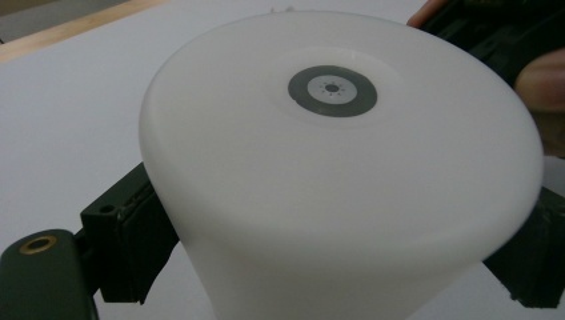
> depth of the spot at pixel (463, 288)
I need it in mm.
That's 154 mm.
> I need to know: is the spot at pixel (44, 100) nearer the camera than the spot at pixel (111, 199) is? True or false?
False
> Distance from the spot at pixel (111, 199) to the spot at pixel (540, 283) (mm)?
Looks like 101 mm.
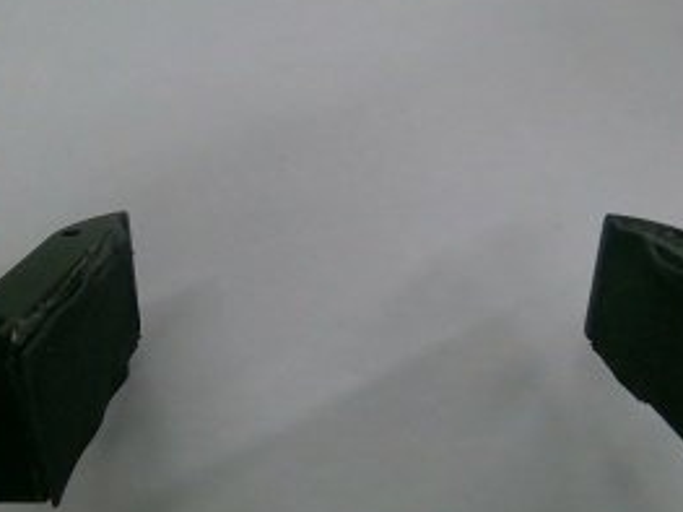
> depth of the spot at pixel (653, 305)
I need it in mm.
That's 83 mm.
> I need to know: is the spot at pixel (409, 469) nearer the camera than the spot at pixel (71, 320) is? True or false?
False
> Distance from the spot at pixel (331, 497) to the spot at pixel (653, 305) (mm)?
Looks like 60 mm.
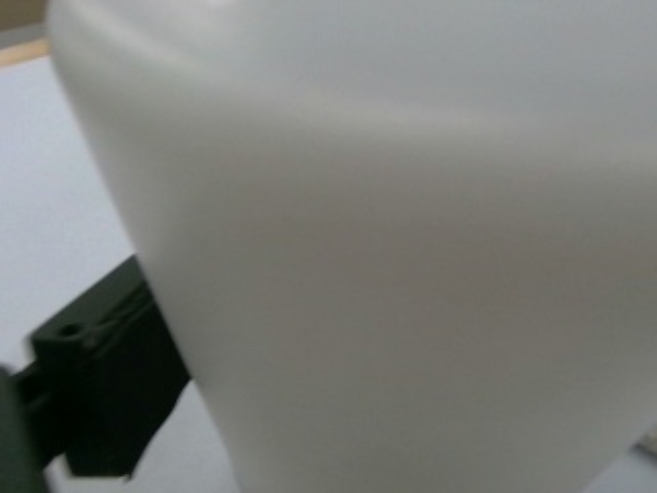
> depth of the spot at pixel (95, 317)
I need it in mm.
That's 69 mm.
> I need to know: is the spot at pixel (136, 329) nearer the camera than the spot at pixel (37, 128) is? True or false?
True
> Distance from the spot at pixel (89, 422) to the spot at pixel (37, 128) (mm)?
Looks like 249 mm.
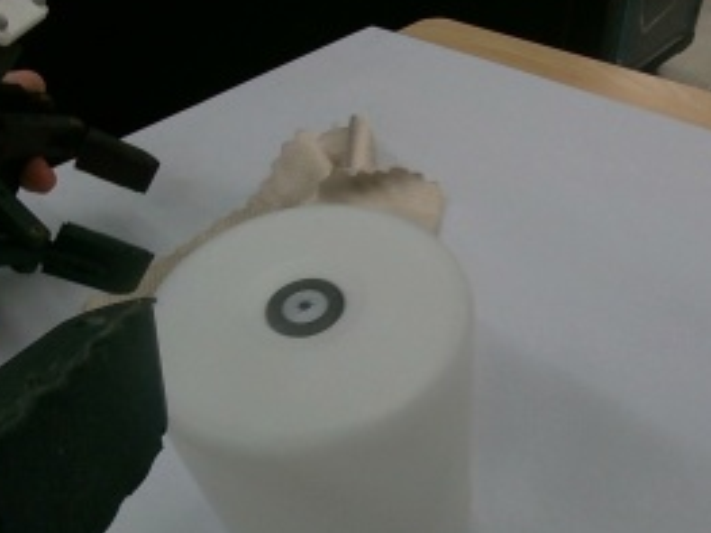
> depth of the spot at pixel (569, 271)
I need it in mm.
That's 310 mm.
> I need to know: is the spot at pixel (460, 296) nearer the camera than the spot at pixel (606, 133) is? True or false?
True
> Distance from the spot at pixel (160, 458) to the spot at pixel (460, 296) (mm)?
Looks like 174 mm.
